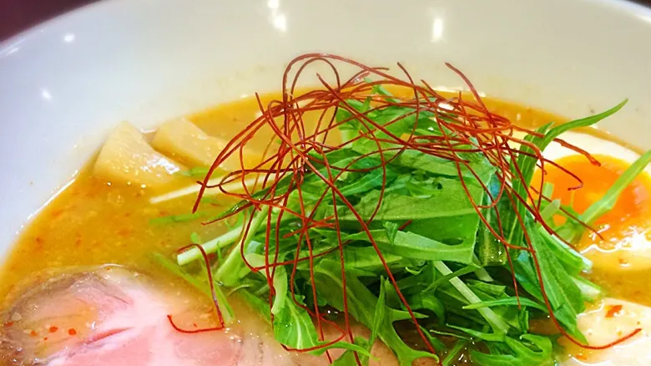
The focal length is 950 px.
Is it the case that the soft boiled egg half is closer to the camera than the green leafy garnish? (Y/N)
N
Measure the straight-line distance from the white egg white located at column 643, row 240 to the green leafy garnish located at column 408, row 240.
0.069m
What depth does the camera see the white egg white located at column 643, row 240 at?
0.235m
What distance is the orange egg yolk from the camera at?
0.239m
